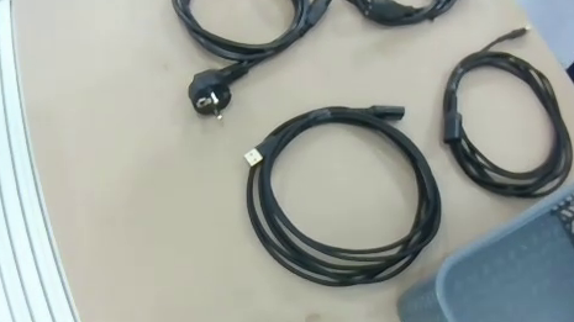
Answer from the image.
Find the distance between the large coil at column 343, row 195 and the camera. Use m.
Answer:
Somewhere near 0.405 m.
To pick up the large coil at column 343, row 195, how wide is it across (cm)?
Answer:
I'd put it at 16.7 cm.
